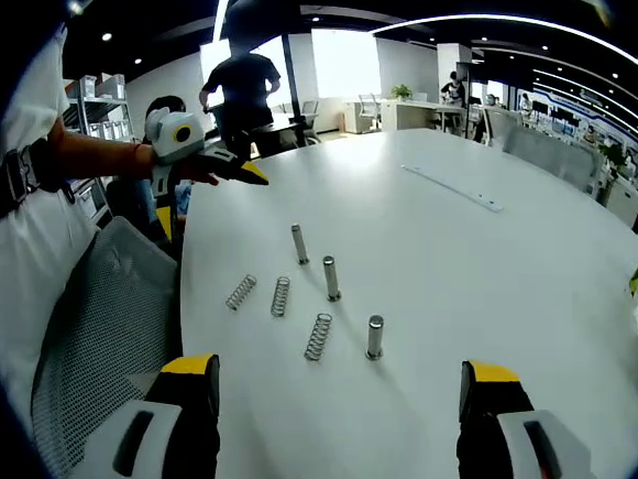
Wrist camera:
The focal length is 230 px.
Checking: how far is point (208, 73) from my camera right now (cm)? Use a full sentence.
The camera sees point (208, 73) at a depth of 291.4 centimeters.
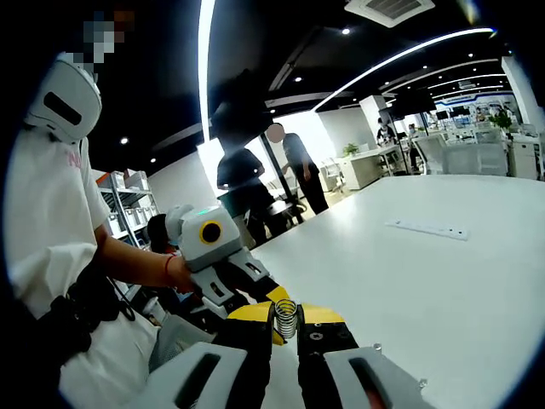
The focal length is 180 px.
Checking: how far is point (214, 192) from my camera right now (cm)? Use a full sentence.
The camera sees point (214, 192) at a depth of 402.1 centimeters.
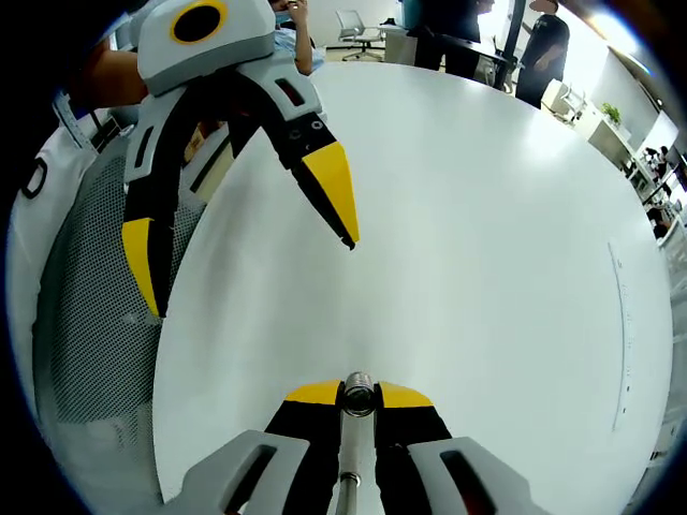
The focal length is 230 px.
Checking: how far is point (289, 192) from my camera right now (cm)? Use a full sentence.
The camera sees point (289, 192) at a depth of 20.8 centimeters.
